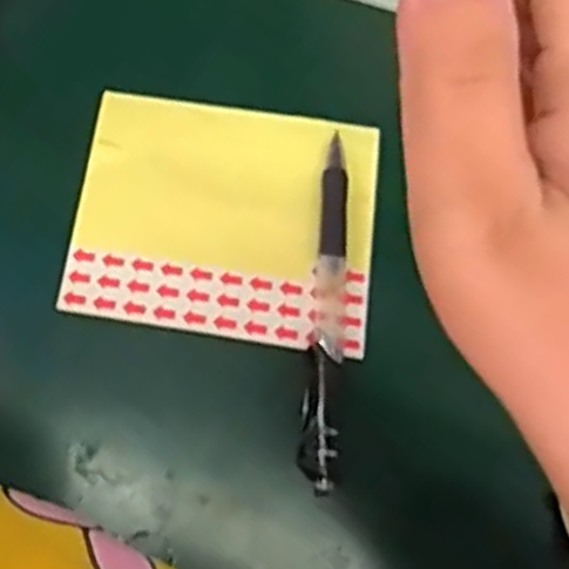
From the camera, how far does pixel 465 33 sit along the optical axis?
0.543ft

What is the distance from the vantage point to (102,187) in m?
0.36

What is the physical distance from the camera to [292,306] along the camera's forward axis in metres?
0.36

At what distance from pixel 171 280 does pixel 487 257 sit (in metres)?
0.20

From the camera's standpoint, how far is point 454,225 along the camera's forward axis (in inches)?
6.99

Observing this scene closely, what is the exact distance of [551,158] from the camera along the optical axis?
0.567 ft

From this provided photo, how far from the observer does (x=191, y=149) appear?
1.228 feet

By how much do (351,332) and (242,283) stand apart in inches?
1.83

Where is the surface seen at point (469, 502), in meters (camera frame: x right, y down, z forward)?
(0.081, 0.096, 0.438)

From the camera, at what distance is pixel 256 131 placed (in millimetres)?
376

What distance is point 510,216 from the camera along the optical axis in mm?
172

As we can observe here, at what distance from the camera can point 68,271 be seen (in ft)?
1.16

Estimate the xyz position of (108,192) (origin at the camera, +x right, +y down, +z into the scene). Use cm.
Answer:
(-7.3, -3.8, 36.4)

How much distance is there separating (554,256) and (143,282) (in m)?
0.21

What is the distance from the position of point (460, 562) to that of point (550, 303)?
0.938 ft

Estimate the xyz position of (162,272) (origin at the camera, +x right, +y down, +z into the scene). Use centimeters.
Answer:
(-5.0, -0.5, 35.9)

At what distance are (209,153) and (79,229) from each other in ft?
0.21
